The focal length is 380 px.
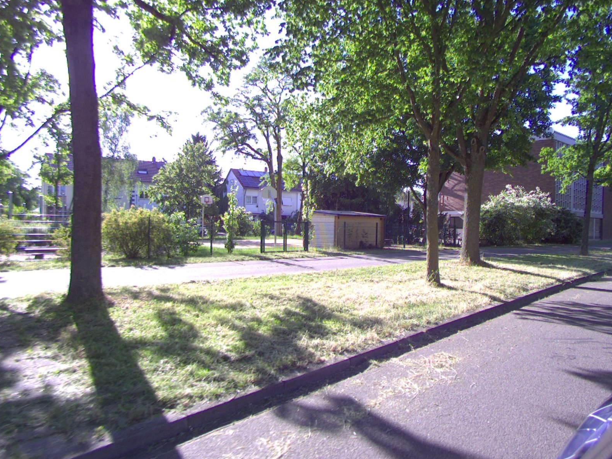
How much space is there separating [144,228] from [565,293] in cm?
1348

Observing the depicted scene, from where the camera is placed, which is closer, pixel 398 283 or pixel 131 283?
pixel 131 283

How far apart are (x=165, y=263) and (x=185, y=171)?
2574cm

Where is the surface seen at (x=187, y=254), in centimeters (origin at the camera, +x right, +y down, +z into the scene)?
(-514, 104, 1647)

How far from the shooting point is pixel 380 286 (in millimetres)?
8684

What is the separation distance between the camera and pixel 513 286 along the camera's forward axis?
9170 millimetres

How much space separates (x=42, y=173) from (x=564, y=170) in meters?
44.1

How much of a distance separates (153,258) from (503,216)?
26.0 metres

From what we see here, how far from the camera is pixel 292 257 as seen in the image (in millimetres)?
15768

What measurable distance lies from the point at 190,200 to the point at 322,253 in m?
22.6

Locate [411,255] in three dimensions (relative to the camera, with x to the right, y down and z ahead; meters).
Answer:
(4.76, 1.14, 17.49)

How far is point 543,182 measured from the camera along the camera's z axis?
123 ft

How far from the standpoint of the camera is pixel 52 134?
107 feet

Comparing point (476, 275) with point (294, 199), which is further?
point (294, 199)

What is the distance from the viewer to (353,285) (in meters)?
8.77

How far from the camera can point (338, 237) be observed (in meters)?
20.8

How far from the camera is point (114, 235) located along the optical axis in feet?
45.3

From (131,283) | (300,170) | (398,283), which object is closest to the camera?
(131,283)

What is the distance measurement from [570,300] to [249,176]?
5391cm

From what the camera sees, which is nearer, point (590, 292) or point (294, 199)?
point (590, 292)

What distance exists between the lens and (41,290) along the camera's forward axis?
7.25 m

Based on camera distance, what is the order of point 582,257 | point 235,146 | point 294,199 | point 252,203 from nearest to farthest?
point 582,257 < point 235,146 < point 252,203 < point 294,199

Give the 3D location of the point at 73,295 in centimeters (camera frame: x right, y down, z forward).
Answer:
(-373, 102, 602)
